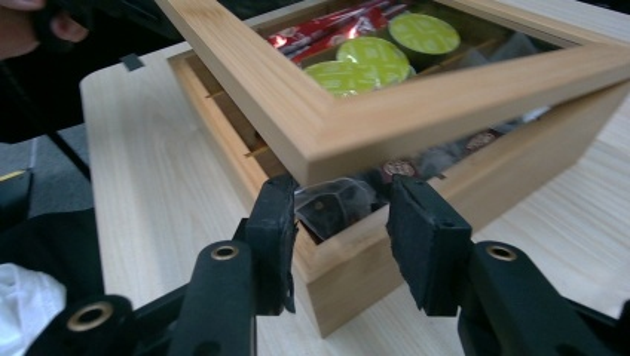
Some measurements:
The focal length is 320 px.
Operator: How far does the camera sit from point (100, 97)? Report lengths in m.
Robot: 0.375 m
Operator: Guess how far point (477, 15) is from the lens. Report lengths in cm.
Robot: 24.9 cm
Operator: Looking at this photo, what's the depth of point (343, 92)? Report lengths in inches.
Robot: 7.5 in
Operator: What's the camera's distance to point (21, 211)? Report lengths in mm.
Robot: 1190 mm
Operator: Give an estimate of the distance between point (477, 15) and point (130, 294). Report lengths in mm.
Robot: 321 mm
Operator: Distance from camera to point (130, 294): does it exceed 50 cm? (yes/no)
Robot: no
